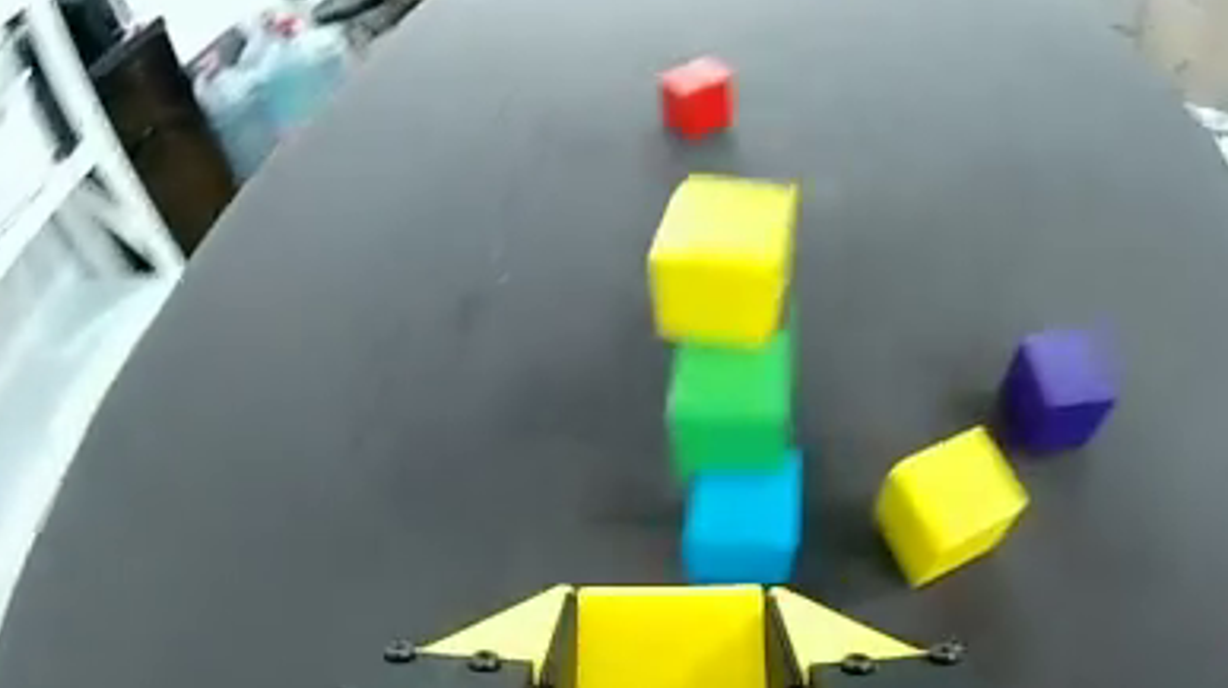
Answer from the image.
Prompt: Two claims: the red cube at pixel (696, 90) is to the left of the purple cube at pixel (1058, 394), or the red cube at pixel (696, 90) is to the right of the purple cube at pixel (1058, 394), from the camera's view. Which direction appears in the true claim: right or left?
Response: left

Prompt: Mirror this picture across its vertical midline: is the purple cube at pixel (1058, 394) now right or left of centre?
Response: left

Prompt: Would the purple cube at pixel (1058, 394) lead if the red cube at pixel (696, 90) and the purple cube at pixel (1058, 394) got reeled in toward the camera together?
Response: yes

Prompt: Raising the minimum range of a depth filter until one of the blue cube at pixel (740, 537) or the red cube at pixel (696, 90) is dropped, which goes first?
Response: the blue cube

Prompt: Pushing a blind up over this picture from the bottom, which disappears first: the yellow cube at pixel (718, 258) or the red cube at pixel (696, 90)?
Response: the yellow cube

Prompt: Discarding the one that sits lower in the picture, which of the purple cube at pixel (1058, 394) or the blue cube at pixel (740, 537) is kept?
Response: the purple cube

